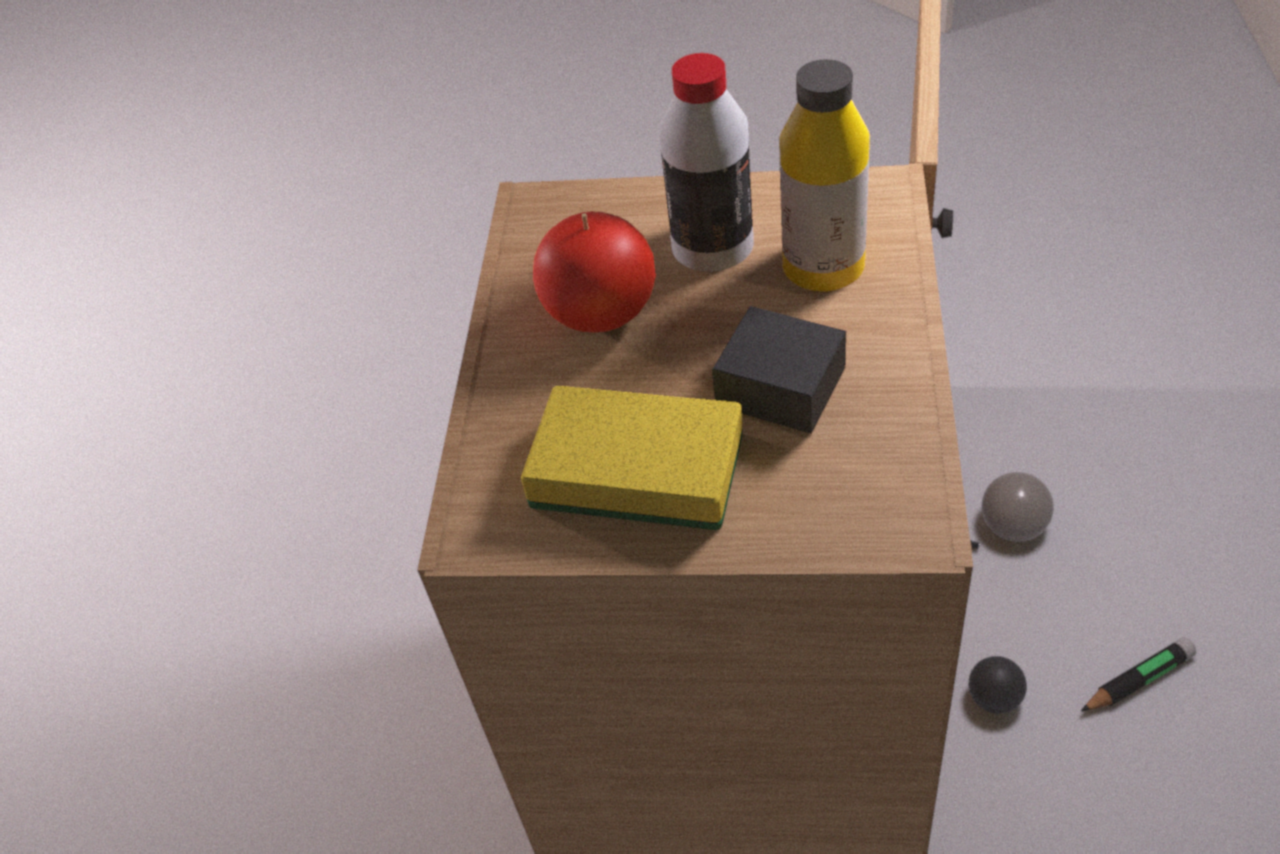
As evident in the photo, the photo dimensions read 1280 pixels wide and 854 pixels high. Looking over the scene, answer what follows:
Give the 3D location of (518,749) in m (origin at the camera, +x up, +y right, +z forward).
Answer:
(-0.202, -0.076, 0.802)

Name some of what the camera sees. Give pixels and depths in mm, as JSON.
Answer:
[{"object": "block", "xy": [780, 368], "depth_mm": 686}, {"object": "ball", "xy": [1017, 506], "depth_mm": 1195}]

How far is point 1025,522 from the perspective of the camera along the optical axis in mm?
1197

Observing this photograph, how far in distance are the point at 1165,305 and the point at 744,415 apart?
0.90 meters

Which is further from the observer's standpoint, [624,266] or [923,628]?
[624,266]

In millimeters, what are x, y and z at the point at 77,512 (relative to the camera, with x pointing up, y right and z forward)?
(-93, -611, 1393)

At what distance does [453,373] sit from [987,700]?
699 mm

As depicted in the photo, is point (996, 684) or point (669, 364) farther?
point (996, 684)

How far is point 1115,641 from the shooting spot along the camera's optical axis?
1.16 meters

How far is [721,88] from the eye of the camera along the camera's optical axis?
0.71 meters

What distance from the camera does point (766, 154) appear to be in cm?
167.5

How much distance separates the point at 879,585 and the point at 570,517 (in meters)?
0.16

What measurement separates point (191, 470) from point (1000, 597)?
0.87 metres

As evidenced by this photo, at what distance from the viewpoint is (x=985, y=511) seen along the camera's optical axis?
122.1cm

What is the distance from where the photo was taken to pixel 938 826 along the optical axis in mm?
1066

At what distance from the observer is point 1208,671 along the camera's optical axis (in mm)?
1131

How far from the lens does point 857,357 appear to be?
72.8cm

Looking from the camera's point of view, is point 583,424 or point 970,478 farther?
point 970,478
